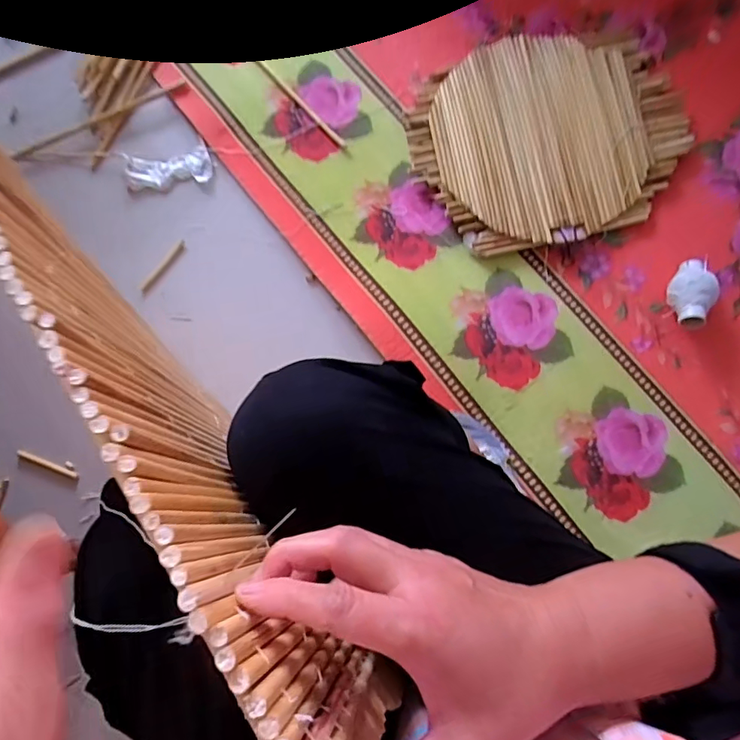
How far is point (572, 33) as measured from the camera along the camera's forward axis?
2.622ft

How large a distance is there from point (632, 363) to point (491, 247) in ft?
0.851

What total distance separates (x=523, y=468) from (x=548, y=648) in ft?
1.598

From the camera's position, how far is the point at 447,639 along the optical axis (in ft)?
0.681

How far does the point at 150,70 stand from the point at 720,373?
0.968 meters

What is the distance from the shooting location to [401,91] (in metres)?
0.794

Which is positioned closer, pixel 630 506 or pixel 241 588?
pixel 241 588

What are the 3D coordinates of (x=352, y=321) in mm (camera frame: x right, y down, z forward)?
(-26, -71, 732)

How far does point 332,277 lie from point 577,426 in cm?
40.7

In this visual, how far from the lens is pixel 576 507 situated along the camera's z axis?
2.219ft

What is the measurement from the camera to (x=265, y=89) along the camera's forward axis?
799 mm

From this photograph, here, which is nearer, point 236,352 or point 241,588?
point 241,588

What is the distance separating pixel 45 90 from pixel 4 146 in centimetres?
11.2

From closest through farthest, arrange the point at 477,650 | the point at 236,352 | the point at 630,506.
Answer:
the point at 477,650
the point at 630,506
the point at 236,352

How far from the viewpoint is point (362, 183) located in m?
0.771

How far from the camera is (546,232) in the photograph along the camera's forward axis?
0.724m

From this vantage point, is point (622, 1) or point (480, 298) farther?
point (622, 1)

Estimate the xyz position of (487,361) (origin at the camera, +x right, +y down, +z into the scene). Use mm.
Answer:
(165, -12, 705)

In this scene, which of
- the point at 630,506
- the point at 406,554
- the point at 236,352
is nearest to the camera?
the point at 406,554

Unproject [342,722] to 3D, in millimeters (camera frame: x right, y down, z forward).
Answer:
(-12, 158, 225)

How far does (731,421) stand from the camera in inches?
27.05

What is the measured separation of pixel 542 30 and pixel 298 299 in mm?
590

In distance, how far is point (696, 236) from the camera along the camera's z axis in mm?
721
